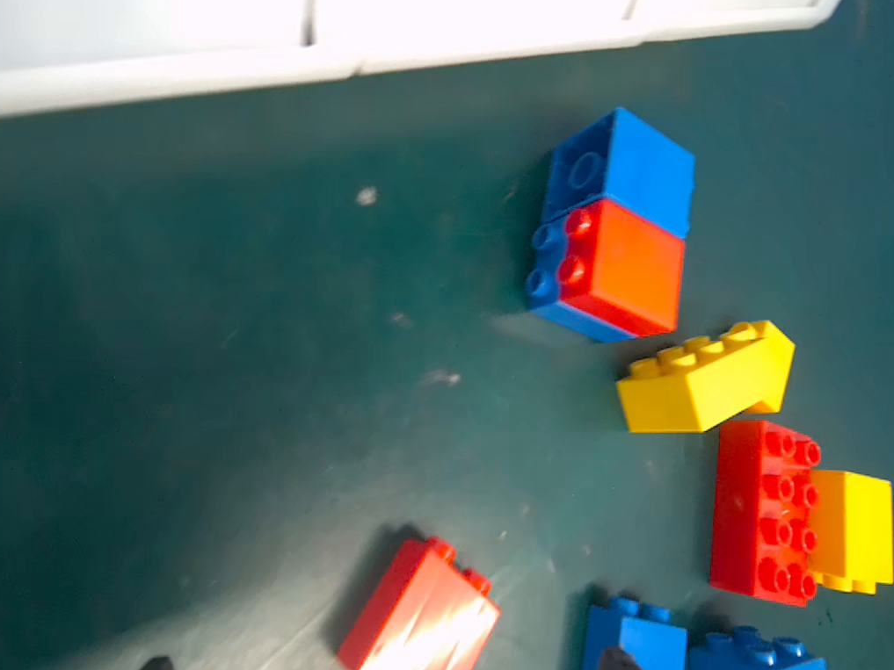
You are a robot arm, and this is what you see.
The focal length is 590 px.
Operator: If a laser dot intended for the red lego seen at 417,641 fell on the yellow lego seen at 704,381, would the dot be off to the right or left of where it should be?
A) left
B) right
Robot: B
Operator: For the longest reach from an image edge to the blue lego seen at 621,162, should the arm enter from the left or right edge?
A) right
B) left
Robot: B
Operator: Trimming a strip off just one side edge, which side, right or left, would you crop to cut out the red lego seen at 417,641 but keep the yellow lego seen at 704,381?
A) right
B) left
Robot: B
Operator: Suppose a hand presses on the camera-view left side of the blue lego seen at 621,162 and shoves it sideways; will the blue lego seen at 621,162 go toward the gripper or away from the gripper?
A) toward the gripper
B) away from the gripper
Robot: B
